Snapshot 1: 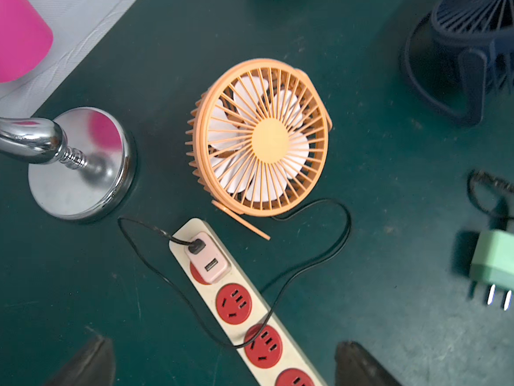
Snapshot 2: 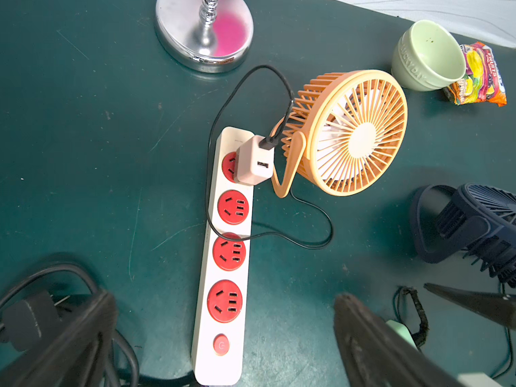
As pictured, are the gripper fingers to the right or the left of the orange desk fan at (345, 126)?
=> left
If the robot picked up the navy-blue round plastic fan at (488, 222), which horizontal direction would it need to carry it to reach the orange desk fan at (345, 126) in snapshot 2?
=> left
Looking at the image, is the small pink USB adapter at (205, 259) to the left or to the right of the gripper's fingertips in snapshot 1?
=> left
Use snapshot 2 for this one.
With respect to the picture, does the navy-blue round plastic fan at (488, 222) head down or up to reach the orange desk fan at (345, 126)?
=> up
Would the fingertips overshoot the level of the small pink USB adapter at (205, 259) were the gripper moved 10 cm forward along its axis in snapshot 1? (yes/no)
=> no
